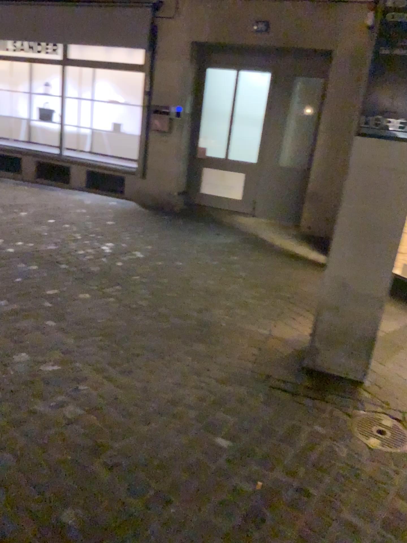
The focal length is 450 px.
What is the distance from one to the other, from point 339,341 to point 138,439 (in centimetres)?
130

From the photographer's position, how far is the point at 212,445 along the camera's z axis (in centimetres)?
201

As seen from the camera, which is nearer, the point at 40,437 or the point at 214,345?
the point at 40,437

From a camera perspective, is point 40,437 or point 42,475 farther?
point 40,437

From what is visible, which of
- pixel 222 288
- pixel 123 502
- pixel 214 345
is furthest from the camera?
pixel 222 288

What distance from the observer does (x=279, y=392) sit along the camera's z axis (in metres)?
2.46

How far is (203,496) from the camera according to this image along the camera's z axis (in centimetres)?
174

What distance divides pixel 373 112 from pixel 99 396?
200cm

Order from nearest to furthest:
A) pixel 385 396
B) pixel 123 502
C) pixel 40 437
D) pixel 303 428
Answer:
pixel 123 502 → pixel 40 437 → pixel 303 428 → pixel 385 396

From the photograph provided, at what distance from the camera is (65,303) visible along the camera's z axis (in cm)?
340

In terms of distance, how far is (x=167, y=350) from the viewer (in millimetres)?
2820

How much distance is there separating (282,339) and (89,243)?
265cm

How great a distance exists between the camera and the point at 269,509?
67.2 inches

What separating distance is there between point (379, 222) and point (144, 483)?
1.71m

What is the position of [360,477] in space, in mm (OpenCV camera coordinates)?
(664, 891, 1913)

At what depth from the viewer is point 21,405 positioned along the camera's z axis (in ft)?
7.20

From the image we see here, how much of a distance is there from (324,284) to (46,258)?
2.78m

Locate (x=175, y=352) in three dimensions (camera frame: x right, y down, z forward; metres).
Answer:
(-0.17, 0.53, 2.80)

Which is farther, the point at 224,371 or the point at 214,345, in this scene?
the point at 214,345

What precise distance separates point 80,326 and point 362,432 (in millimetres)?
1849

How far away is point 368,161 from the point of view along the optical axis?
2357 millimetres

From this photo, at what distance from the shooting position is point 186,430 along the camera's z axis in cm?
209

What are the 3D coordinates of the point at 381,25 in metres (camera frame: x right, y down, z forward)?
(0.88, -1.18, 2.22)
